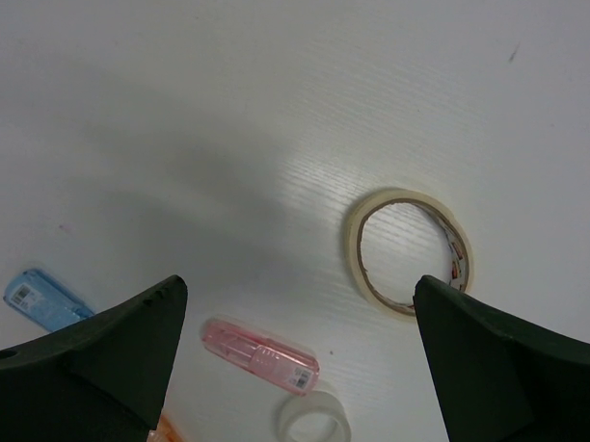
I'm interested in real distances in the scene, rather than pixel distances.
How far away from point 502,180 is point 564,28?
111 millimetres

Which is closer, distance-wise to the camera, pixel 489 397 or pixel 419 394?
pixel 489 397

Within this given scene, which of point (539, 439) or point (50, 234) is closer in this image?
point (539, 439)

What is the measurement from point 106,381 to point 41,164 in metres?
0.204

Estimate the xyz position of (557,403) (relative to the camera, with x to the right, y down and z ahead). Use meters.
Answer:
(0.046, 0.032, 0.065)

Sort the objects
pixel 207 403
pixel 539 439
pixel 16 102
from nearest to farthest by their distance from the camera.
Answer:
1. pixel 539 439
2. pixel 16 102
3. pixel 207 403

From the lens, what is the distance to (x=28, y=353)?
0.077 m

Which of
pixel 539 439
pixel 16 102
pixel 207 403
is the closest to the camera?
pixel 539 439

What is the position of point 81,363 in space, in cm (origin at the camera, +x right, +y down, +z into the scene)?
(-4.4, 3.0, 7.9)

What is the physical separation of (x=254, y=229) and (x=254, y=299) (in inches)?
1.92

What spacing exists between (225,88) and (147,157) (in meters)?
0.067

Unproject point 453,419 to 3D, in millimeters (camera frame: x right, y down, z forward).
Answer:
(47, 59, 109)

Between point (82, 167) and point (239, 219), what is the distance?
0.104 m

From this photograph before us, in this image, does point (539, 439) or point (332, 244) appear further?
point (332, 244)

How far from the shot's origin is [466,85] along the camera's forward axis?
0.833 feet

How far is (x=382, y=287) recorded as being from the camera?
266 mm

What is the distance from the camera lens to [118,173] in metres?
0.245

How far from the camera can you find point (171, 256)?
0.253m

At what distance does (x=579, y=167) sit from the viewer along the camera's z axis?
0.267m

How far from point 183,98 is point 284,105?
0.064 metres

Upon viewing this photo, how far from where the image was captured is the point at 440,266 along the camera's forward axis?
0.267m

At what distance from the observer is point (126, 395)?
0.099 m

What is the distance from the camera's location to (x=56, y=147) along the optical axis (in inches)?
9.45
